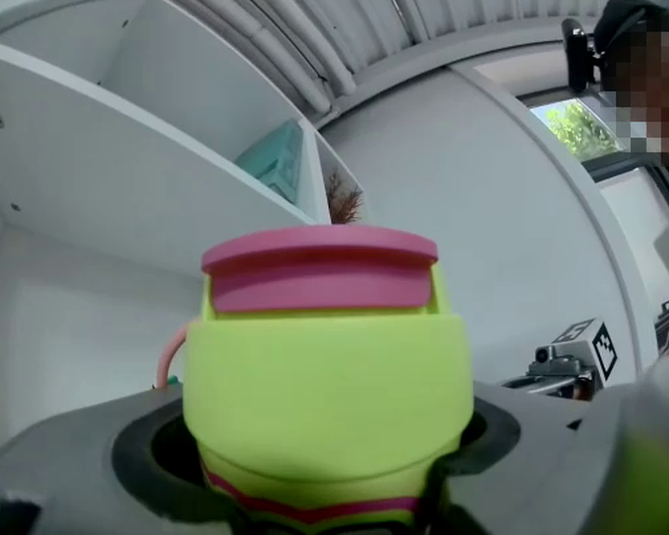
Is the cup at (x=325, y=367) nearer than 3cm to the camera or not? no
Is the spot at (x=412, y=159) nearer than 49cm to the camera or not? no
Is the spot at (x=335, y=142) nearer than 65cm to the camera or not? no
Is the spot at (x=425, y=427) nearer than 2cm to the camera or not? no
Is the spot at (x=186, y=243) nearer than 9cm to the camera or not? no
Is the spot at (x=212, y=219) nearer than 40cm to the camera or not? yes
